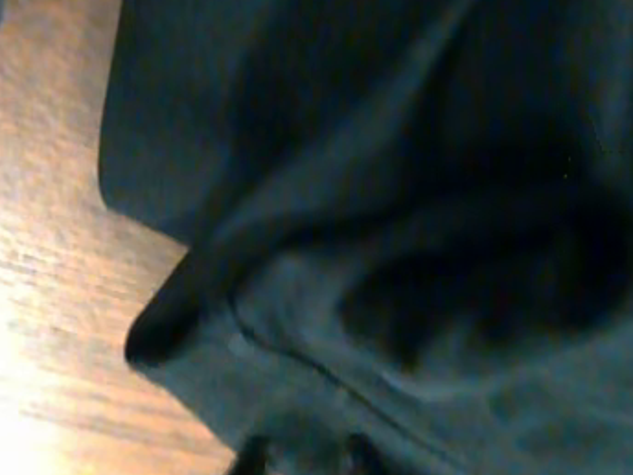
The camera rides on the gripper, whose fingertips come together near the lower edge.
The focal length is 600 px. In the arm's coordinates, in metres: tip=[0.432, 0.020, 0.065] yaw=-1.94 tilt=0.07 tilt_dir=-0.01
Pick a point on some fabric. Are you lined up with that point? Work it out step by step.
Fabric: pixel (506, 144)
Where the gripper would land: (317, 313)
Gap right in the picture ≈ 0.043 m
Gap up in the picture ≈ 0.039 m
Picture right, in the arm's axes = (cos(yaw), sin(yaw)) = (cos(-1.94), sin(-1.94)) = (-0.361, -0.933)
Picture up, in the arm's axes = (-sin(yaw), cos(yaw)) = (0.933, -0.361)
Move = gap right · picture right + gap up · picture up = 0.043 · (-0.361, -0.933) + 0.039 · (0.933, -0.361) = (0.021, -0.054) m
New position = tip + move = (0.432, 0.020) + (0.021, -0.054) = (0.453, -0.034) m
Length of the move = √(0.021² + (-0.054)²) = 0.058 m
Lined up (within 0.02 m)? 0.058 ≥ 0.02, so no
